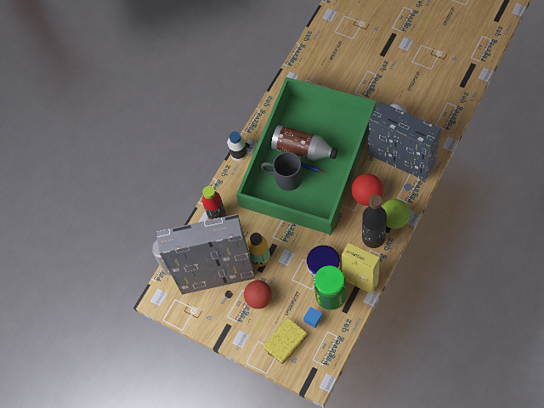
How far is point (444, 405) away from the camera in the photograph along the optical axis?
2994mm

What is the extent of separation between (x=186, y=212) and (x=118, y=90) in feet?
2.081

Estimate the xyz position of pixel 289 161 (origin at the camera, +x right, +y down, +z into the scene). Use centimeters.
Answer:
(4.7, -11.3, 239.1)

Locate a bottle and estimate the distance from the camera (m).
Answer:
(302, 144), 2.374 m

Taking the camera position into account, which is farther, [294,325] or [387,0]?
[387,0]

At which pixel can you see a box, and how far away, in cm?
[360,268], 212.7 cm

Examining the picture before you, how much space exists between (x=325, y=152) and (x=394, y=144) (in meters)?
0.195

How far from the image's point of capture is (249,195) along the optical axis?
2396 millimetres

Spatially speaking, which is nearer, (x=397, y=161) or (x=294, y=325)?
(x=294, y=325)

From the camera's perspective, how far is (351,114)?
2473 millimetres

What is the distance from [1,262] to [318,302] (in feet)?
5.251

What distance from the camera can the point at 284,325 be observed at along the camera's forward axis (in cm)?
221.3

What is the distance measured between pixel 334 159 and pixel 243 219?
0.299 m

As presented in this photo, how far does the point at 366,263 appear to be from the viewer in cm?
209.9

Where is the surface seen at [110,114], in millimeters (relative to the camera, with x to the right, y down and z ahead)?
(-650, -362, 3592)

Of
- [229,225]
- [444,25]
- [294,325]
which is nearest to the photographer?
[229,225]

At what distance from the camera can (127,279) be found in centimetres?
328.6

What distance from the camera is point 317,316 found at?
2.206 m

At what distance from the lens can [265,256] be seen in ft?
7.423
